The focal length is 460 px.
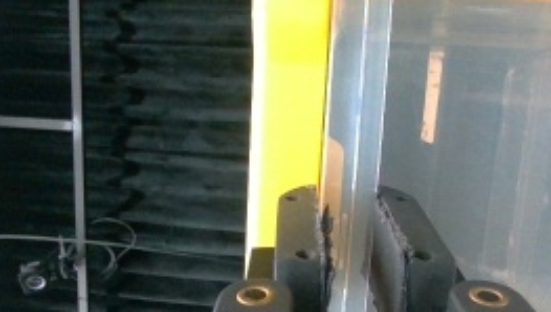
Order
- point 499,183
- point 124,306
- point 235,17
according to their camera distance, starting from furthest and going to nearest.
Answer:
1. point 124,306
2. point 235,17
3. point 499,183

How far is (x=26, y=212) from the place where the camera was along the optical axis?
215.0 cm

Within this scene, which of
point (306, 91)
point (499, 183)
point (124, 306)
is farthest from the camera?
point (124, 306)

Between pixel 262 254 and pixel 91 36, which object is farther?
pixel 91 36

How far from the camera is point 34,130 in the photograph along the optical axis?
2104 millimetres

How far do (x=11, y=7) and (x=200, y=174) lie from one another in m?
1.077

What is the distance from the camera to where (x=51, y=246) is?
2.105m

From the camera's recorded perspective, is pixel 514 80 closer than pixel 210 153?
Yes

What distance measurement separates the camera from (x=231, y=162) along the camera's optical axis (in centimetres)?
201.7

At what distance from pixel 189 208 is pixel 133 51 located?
0.717 m

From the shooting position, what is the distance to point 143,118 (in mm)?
2049

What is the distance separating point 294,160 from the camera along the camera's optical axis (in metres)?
0.091

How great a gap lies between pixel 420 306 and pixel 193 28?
202.6 cm

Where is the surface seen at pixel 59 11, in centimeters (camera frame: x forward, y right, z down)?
(205.3, -91.8, -61.2)

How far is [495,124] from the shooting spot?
0.107 m

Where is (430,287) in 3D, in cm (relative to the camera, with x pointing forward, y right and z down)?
(7.5, 2.7, 2.3)

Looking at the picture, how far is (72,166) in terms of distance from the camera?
209.4 cm

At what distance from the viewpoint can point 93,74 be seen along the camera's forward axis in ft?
6.729

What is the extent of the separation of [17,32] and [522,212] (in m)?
2.343

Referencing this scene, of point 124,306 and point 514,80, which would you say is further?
point 124,306

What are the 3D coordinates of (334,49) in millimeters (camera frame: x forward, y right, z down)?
(85, 11, -19)

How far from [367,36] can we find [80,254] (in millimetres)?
2211

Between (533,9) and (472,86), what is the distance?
0.020 metres
